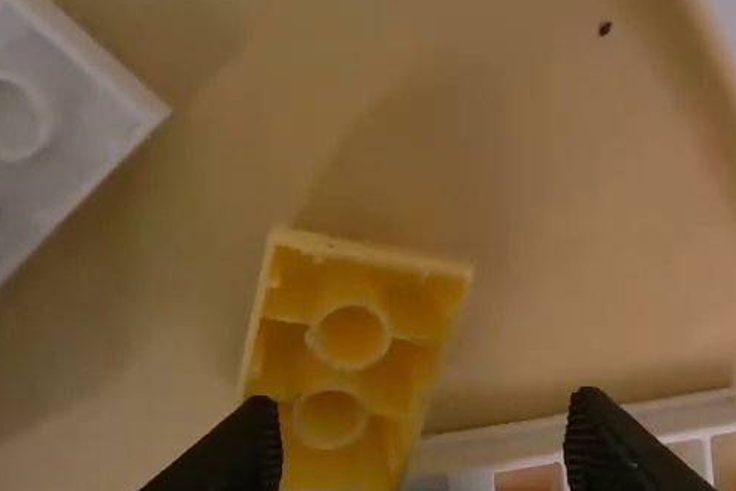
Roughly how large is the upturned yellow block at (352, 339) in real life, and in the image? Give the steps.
Physical span ≈ 4.4 cm
Endpoints: (319, 489), (373, 245)
Apparent span = √((373 - 319)² + (489 - 245)²) = 250 px
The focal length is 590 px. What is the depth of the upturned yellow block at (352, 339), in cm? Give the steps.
Depth = focal length × physical span / apparent span = 590 × 4.4 / 250 = 10.4 cm
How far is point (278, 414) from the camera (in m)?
0.093
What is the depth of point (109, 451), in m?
0.120
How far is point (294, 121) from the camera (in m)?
0.101
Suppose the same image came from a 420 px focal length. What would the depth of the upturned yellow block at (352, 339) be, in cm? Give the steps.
Depth = focal length × physical span / apparent span = 420 × 4.4 / 250 = 7.4 cm
